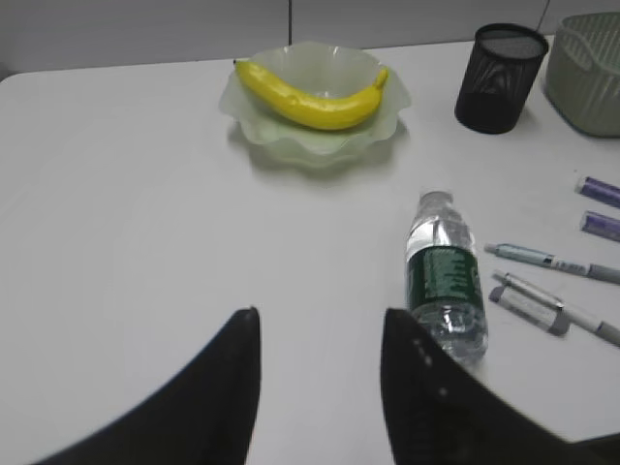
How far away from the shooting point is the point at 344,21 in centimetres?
68.4

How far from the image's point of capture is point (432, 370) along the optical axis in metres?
0.088

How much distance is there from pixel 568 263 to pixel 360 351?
21.3cm

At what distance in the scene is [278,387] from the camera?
0.365 meters

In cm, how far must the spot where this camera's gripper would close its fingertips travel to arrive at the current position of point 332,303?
30.1

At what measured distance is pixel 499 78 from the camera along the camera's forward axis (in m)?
0.534

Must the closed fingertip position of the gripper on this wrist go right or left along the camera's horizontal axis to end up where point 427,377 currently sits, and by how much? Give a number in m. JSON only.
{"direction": "right", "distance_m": 0.018}

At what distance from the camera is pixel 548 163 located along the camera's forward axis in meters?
0.549

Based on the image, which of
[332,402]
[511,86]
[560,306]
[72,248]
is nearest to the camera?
[332,402]

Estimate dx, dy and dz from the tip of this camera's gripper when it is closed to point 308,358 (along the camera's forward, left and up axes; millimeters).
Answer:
(262, 4, -80)

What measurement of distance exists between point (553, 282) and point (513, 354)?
9.0 centimetres

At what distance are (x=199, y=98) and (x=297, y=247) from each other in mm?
285

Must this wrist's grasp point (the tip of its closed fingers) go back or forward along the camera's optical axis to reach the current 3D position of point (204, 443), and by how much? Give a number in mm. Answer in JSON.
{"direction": "back", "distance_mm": 52}

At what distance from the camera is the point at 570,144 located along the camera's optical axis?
0.571m

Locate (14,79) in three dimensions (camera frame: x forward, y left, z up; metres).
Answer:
(0.652, 0.402, 0.182)

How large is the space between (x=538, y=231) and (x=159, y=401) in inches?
18.61

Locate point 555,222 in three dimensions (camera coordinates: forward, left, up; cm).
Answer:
(48.6, -24.8, -0.8)

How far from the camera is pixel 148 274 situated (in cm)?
43.5

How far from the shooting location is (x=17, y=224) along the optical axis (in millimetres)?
474

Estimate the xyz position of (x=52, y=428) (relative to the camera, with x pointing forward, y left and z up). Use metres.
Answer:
(0.342, 0.184, -0.153)

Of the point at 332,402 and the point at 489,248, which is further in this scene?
the point at 489,248

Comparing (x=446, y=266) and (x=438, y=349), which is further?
(x=446, y=266)

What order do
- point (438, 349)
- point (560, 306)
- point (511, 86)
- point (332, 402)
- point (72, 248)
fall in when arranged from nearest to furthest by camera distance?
point (438, 349) → point (332, 402) → point (560, 306) → point (72, 248) → point (511, 86)

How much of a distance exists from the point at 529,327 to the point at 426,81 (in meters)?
0.381

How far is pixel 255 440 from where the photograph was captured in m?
0.340

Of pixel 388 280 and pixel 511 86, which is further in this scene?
pixel 511 86

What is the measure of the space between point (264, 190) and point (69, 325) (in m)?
0.223
